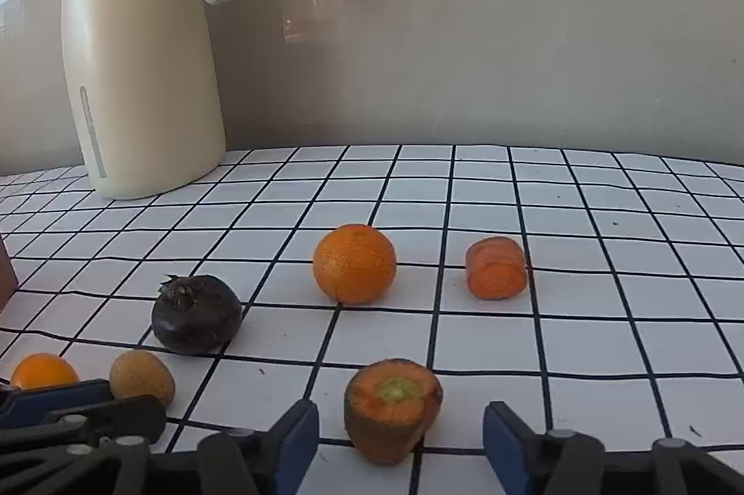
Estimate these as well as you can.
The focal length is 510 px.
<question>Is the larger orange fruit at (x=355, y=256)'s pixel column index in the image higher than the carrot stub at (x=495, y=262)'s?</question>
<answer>No.</answer>
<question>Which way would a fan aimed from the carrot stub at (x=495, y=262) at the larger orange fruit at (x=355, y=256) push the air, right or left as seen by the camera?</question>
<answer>Left.</answer>
